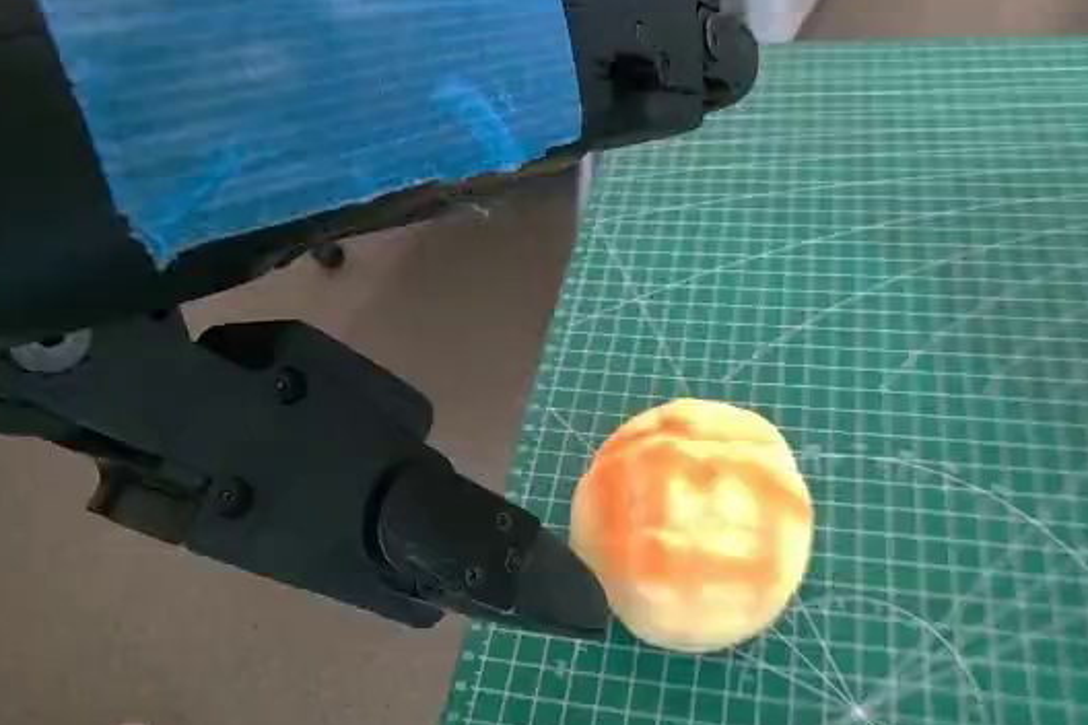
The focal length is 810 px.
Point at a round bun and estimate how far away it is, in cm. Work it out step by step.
Position in the image: (693, 522)
Edge pixels: (629, 418), (766, 629)
Apparent size = sqrt((766 - 629)^2 + (629 - 418)^2) = 252 px
Real size: about 7.2 cm
Depth = focal length * real size / apparent size = 810 * 7.2 / 252 = 23.1 cm
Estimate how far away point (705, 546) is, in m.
0.211
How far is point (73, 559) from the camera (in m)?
1.217
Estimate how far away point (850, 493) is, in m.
0.267
